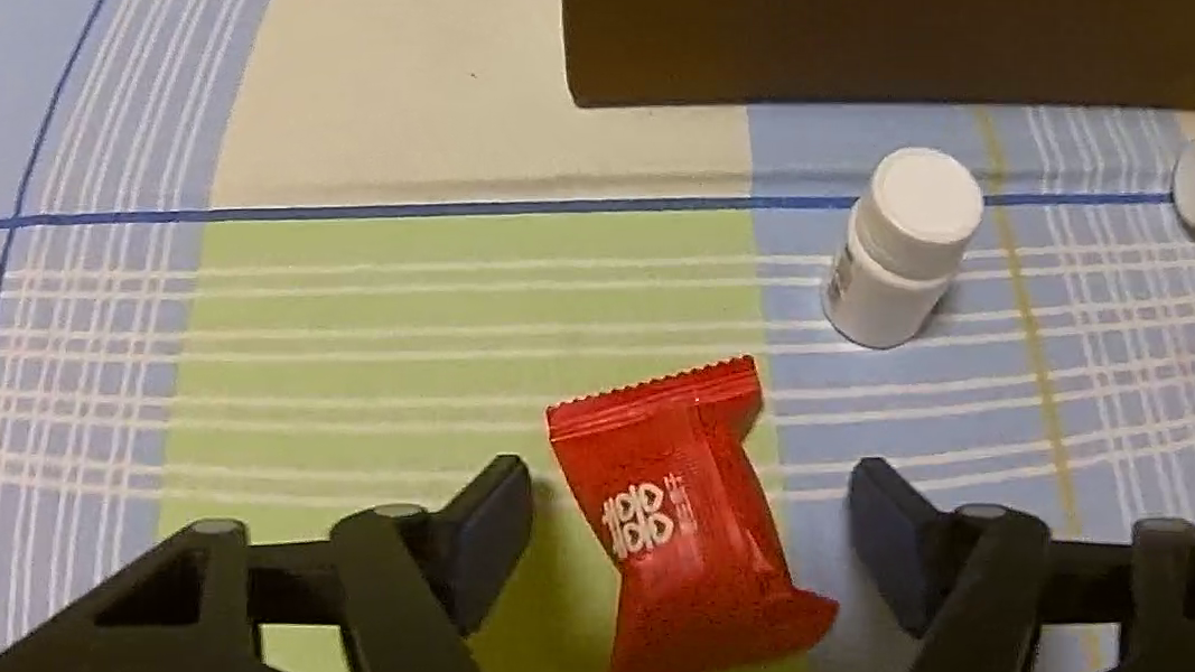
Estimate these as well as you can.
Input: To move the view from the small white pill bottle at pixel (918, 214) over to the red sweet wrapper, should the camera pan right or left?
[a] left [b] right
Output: [a]
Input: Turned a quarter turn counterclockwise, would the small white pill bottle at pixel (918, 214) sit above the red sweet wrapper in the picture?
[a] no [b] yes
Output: [b]
